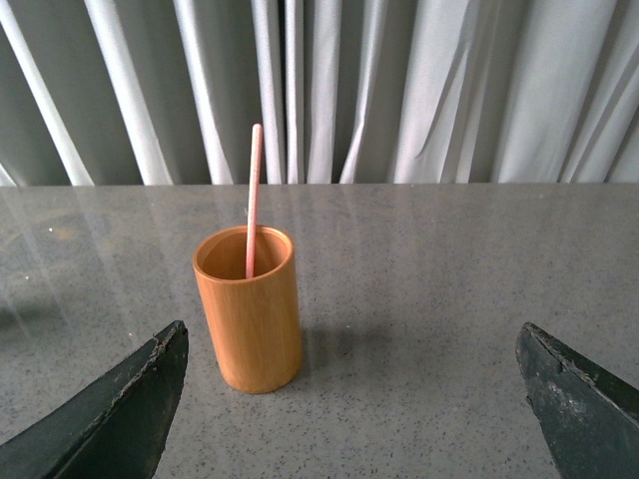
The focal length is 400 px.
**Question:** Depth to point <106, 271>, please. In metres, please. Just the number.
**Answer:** 0.513

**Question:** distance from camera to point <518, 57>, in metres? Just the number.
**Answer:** 0.600

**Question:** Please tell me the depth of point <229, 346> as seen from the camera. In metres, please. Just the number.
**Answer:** 0.328

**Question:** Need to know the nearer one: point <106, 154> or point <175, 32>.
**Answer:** point <175, 32>

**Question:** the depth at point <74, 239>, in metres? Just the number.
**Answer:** 0.581

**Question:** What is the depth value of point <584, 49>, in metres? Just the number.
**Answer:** 0.553

